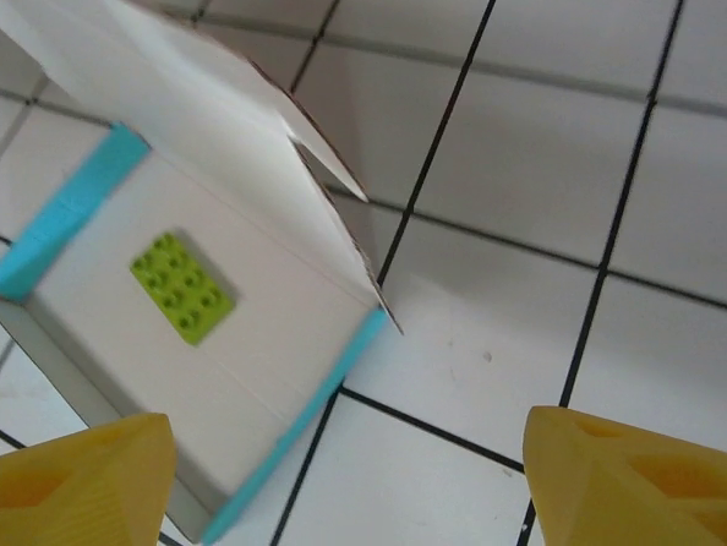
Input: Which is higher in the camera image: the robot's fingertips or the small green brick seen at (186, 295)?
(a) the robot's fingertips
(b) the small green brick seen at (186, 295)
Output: (b) the small green brick seen at (186, 295)
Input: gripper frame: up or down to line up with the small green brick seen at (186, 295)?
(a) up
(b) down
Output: (b) down
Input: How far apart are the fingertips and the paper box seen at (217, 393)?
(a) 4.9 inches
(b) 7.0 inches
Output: (b) 7.0 inches
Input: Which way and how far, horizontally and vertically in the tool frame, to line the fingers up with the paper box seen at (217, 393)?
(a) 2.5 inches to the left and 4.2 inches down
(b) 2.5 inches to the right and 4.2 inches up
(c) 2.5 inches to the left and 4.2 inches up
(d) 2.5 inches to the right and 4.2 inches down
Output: (a) 2.5 inches to the left and 4.2 inches down
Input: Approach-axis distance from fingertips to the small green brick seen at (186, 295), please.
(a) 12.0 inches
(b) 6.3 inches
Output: (b) 6.3 inches
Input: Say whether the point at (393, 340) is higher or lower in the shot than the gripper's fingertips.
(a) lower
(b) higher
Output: (b) higher
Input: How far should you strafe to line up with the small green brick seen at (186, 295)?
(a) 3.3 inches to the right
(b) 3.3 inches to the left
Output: (b) 3.3 inches to the left
